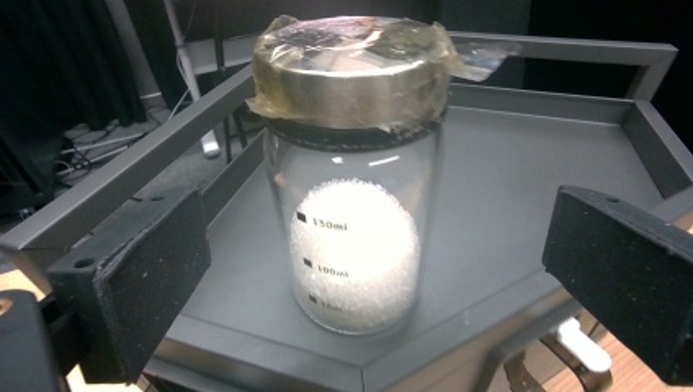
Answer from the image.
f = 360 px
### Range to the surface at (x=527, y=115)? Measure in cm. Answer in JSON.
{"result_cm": 31.6}

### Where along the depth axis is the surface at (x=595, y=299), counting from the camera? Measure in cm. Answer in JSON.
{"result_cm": 7.8}

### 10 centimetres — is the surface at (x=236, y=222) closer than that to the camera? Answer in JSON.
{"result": false}

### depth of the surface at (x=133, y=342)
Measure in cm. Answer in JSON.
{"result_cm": 6.4}

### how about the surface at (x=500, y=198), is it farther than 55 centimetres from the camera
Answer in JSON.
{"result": false}

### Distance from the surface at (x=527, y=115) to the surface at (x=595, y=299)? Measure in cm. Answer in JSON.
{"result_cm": 27.8}

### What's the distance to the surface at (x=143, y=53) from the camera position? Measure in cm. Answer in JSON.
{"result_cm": 180.8}

